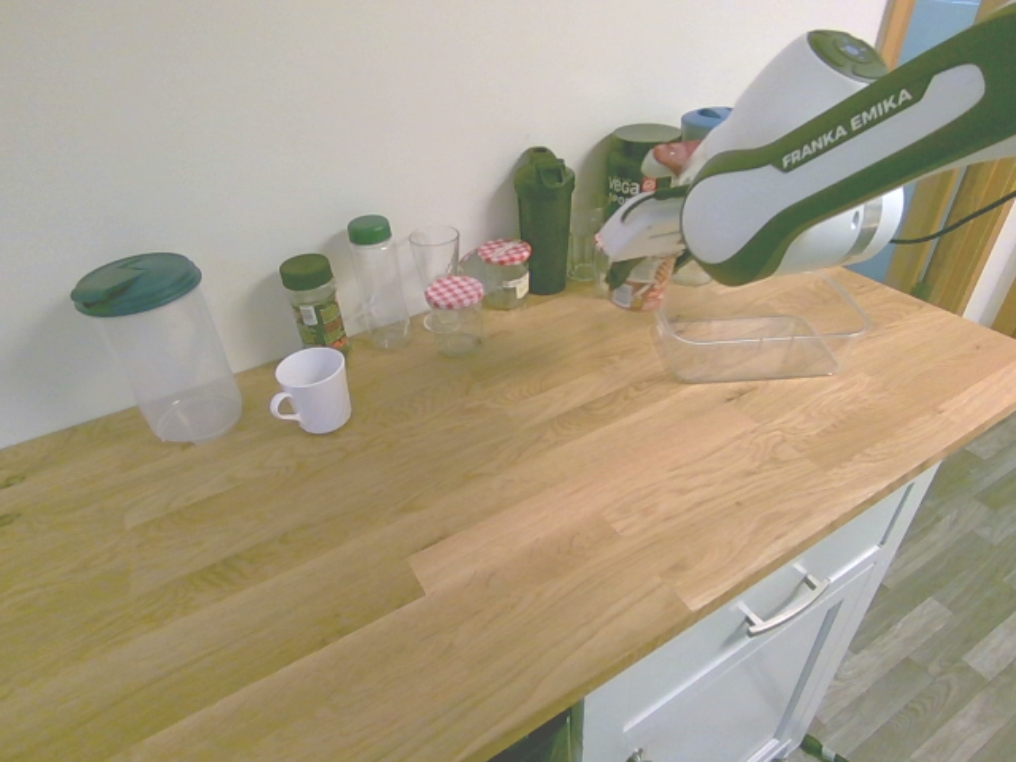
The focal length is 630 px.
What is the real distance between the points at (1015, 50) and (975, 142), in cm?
4.3
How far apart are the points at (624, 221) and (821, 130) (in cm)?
22.8
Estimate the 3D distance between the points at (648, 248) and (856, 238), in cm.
20.9
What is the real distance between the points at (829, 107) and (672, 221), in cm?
16.5
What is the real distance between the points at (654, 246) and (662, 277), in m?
0.131
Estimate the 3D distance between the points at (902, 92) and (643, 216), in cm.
26.0
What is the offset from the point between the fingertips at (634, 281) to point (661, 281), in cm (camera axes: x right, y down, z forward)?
3.4, 0.0, 0.1
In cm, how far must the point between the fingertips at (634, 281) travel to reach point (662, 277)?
3.5
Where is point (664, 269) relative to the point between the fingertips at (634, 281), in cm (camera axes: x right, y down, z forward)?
3.5, -1.4, -0.9
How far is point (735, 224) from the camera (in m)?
0.441
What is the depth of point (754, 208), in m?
0.429
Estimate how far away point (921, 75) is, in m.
0.337
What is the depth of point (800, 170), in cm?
40.0
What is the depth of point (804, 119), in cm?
48.2
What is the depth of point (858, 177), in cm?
37.2
